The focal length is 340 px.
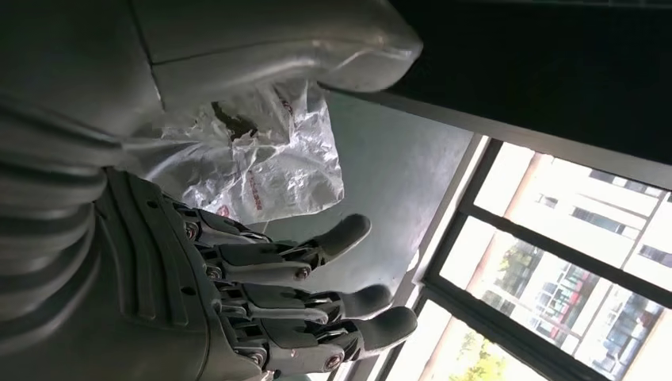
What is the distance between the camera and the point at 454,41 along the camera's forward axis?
0.649ft

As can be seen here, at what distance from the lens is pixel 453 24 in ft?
0.650

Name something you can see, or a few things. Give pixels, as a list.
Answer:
- crumpled parcel (262, 167)
